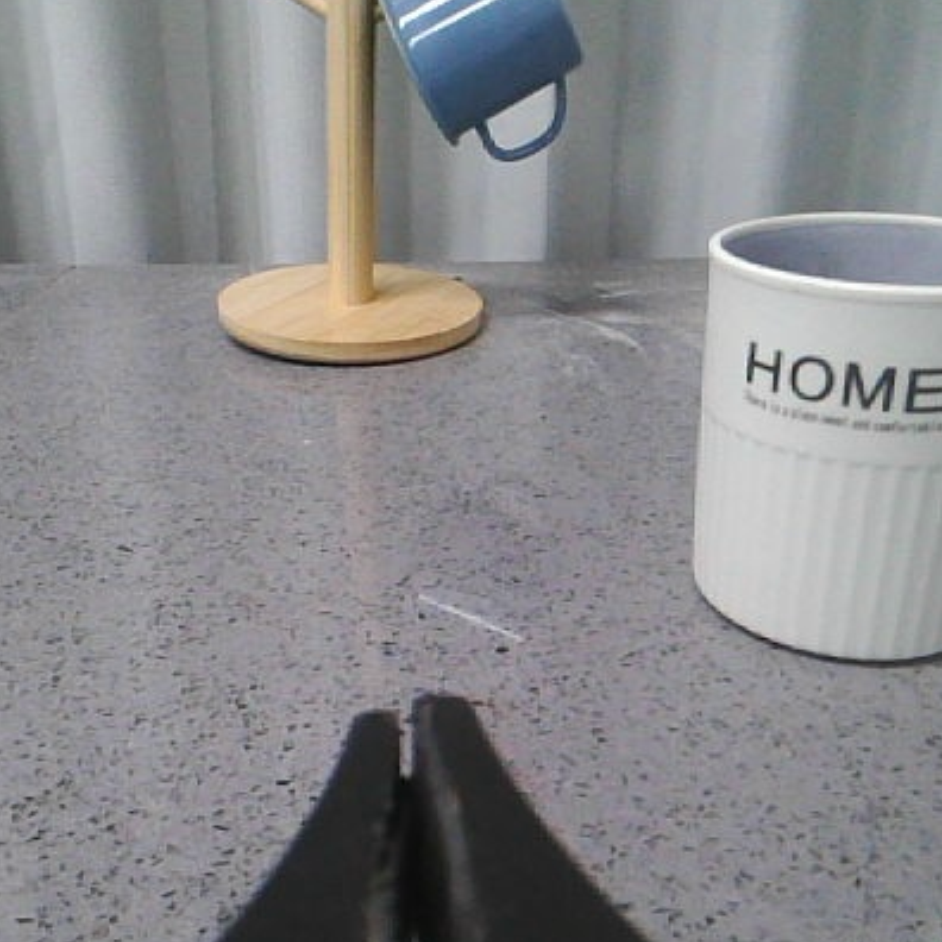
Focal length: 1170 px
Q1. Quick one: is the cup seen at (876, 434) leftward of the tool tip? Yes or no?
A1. no

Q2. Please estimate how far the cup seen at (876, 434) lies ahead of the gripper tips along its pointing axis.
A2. about 15.8 cm

